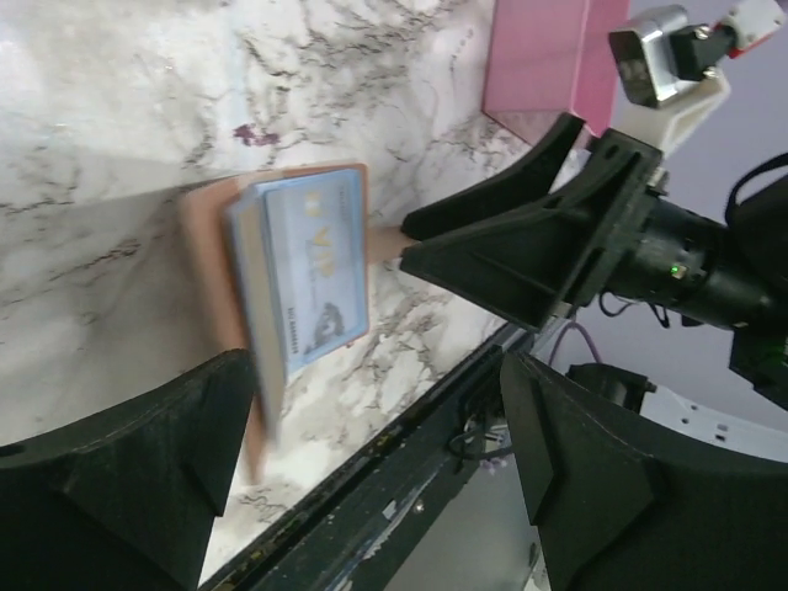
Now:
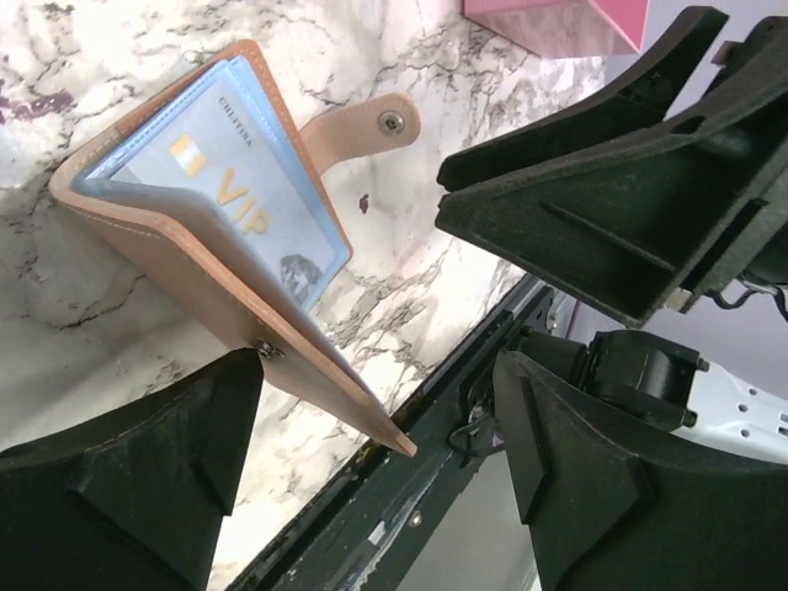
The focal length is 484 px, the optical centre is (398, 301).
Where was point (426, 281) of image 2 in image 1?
[443, 301]
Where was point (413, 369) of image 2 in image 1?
[428, 371]
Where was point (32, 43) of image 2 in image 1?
[269, 106]
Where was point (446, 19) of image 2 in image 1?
[472, 113]
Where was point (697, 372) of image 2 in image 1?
[647, 393]
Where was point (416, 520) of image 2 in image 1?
[419, 507]
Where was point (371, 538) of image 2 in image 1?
[384, 513]
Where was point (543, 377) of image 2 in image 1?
on the gripper
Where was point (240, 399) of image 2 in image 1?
on the gripper
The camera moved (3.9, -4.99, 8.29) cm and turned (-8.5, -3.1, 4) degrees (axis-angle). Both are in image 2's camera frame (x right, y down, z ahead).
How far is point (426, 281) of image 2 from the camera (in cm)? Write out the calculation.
Match in image 1: (443, 301)
Lens distortion: small
Without the rotation = (443, 301) rotated by (8.5, 3.1, -4) degrees = (468, 224)
Parallax in y = 224 - 281 = -57 px
Pixels from centre = 224 - 301 = -77 px
Depth = (focal length · move down - pixels from centre · move ahead) / parallax = (484 · (-4.99) - (-77) · 8.29) / (-57) = (-2415.16 - (-638.33)) / (-57) = -1776.83 / (-57) = 31.2 cm
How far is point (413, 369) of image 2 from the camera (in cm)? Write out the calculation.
Match in image 1: (428, 371)
Lens distortion: small
Without the rotation = (428, 371) rotated by (8.5, 3.1, -4) degrees = (456, 296)
Parallax in y = 296 - 369 = -73 px
Pixels from centre = 296 - 301 = -5 px
Depth = (focal length · move down - pixels from centre · move ahead) / parallax = (484 · (-4.99) - (-5) · 8.29) / (-73) = (-2415.16 - (-41.45)) / (-73) = -2373.71 / (-73) = 32.5 cm
